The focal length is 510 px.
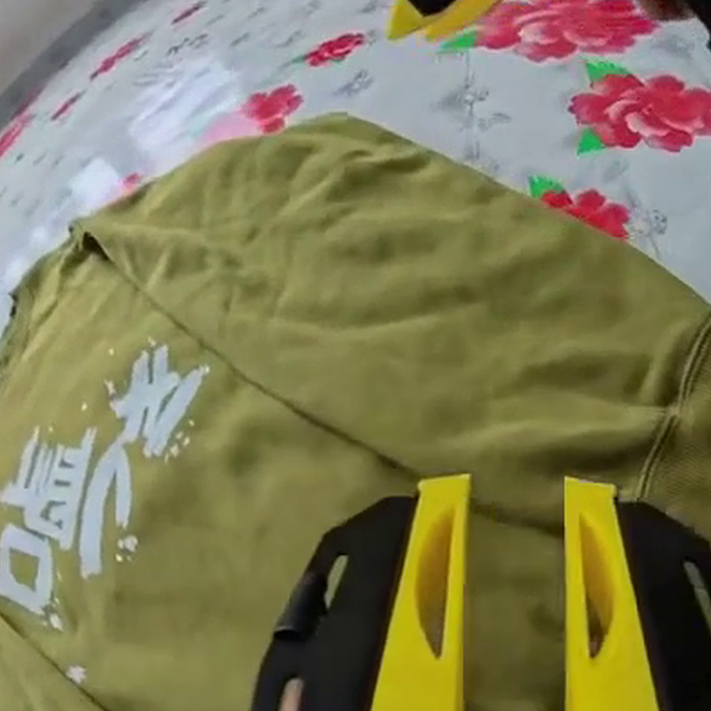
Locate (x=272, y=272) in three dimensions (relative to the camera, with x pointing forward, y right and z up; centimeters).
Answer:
(36.0, -5.8, 5.7)

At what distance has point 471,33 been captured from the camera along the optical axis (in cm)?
50.1

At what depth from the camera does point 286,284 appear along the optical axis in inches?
13.68

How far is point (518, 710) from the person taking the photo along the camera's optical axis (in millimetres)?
165

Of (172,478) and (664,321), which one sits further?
(172,478)

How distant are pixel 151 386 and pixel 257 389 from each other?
104 millimetres

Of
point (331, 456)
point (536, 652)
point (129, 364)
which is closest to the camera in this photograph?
point (536, 652)

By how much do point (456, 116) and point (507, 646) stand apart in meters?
0.404

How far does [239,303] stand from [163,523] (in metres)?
0.148

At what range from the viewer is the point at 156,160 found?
58.6 cm

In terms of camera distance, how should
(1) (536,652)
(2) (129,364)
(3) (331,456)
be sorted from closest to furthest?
(1) (536,652) → (3) (331,456) → (2) (129,364)

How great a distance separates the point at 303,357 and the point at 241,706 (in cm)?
19.3

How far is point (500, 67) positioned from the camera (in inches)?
17.46

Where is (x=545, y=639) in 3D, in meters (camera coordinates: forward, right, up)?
(0.177, 0.074, -0.117)

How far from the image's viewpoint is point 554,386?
0.234 metres

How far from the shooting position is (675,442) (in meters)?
0.183

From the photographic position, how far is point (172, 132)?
613 millimetres

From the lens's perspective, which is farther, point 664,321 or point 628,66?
point 628,66

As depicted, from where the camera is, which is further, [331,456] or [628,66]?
[628,66]

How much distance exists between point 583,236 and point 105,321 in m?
0.386

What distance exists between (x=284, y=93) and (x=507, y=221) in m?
0.378

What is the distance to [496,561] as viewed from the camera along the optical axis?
0.203 m

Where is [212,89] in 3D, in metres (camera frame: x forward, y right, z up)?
(0.645, -0.204, 0.349)
